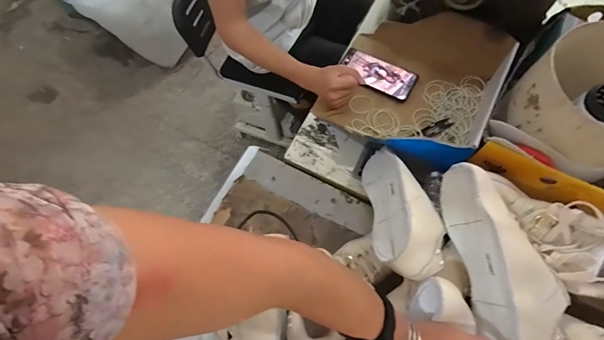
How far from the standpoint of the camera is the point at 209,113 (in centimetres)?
155.9

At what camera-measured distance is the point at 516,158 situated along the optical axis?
493mm

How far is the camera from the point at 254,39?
0.687 metres

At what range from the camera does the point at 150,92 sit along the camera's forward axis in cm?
166.9

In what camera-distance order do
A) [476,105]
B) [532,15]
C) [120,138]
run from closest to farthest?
1. [532,15]
2. [476,105]
3. [120,138]

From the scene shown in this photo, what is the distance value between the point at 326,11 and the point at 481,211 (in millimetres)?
901

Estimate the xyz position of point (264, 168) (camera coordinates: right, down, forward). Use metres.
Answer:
(-0.077, -0.004, 0.644)

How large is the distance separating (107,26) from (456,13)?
4.918ft

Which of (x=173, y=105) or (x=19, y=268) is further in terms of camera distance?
(x=173, y=105)

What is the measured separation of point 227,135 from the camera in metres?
1.519

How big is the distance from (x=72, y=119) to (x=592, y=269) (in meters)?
2.184

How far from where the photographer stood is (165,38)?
152.4cm

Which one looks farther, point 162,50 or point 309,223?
point 162,50

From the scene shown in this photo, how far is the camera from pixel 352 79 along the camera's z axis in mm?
605

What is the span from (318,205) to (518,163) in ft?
1.115

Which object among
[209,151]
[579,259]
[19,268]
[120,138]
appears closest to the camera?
[19,268]

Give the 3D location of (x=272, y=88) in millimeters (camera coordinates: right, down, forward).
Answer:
(-100, -270, 1040)

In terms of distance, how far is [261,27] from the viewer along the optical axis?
866 millimetres

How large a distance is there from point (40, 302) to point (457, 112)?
0.691 m

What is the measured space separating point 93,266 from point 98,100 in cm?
195.7

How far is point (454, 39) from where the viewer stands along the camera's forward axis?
628 mm

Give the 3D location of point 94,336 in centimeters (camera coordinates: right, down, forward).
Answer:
(-9.5, 7.6, 14.3)

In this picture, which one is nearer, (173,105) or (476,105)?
(476,105)
